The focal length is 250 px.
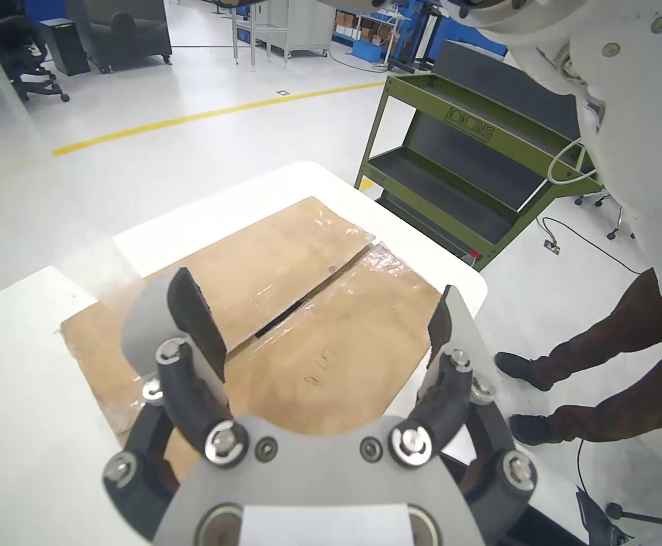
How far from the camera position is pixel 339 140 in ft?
7.296

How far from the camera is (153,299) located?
86mm

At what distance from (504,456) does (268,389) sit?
168mm

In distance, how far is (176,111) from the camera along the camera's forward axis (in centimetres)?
207.5

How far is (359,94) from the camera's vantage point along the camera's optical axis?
3116 millimetres

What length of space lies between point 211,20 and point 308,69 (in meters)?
2.799

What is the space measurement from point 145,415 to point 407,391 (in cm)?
37.0

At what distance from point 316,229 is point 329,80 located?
13.043 feet

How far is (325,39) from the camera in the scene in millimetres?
3867

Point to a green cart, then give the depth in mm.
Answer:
(454, 169), 1172 mm

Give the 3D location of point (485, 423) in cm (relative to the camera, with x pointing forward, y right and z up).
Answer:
(7.6, 5.3, -4.8)

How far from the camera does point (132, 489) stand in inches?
2.23

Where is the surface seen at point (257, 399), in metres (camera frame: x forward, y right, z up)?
(0.192, -0.051, -0.098)

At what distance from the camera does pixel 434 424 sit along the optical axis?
0.219 ft

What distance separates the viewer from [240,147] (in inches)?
74.22

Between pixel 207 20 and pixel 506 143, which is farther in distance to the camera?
pixel 207 20

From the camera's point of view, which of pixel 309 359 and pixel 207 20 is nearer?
pixel 309 359

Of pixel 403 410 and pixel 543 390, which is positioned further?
pixel 543 390
